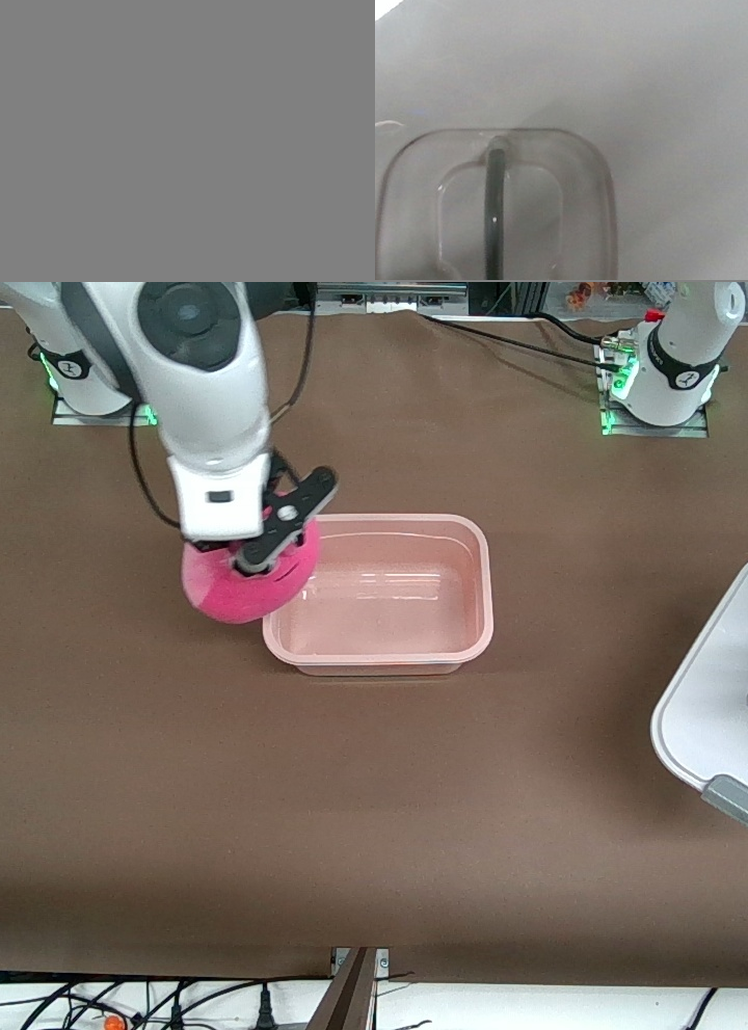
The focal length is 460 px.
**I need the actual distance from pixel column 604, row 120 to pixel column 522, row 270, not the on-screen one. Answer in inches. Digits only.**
2.7

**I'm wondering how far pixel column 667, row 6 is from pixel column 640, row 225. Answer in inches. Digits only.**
3.4

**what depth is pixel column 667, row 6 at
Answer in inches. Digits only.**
7.1

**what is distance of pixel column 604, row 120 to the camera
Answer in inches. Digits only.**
7.2

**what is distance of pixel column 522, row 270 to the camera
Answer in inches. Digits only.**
7.5

